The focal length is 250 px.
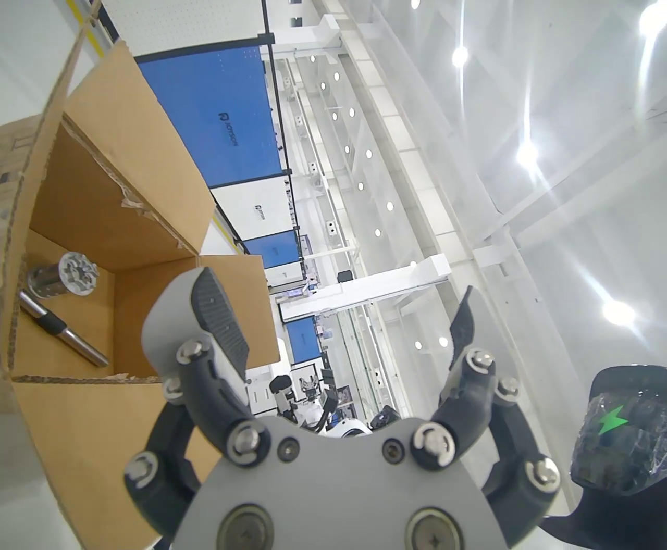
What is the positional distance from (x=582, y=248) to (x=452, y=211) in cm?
220.6

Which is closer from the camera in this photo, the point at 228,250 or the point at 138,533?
the point at 138,533

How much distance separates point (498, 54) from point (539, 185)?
2.03 metres

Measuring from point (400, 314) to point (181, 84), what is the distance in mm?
6381

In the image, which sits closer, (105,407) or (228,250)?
(105,407)

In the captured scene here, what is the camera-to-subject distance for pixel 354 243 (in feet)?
23.31

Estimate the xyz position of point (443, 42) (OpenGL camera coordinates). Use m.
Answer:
(1.788, 4.063, -4.092)

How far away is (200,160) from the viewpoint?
2607 mm

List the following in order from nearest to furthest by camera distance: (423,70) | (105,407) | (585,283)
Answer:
1. (105,407)
2. (585,283)
3. (423,70)

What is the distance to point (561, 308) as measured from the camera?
350.6cm

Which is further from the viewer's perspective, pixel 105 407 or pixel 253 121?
pixel 253 121

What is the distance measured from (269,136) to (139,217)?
2.65 m

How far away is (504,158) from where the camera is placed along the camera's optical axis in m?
3.77

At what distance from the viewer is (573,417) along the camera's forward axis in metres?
3.51

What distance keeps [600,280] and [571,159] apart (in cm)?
159.3

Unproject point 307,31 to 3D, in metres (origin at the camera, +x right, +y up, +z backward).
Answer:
(-0.785, 5.752, -5.568)

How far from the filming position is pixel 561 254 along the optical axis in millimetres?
3358

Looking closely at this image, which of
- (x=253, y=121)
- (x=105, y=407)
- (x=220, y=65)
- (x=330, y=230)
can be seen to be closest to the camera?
(x=105, y=407)

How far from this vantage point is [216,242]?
3.33 meters

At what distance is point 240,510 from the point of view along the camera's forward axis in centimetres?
4.9

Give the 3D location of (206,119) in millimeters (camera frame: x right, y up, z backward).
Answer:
(-1232, 1430, -2216)

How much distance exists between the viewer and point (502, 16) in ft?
10.23

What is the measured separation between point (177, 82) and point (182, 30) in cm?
38.4
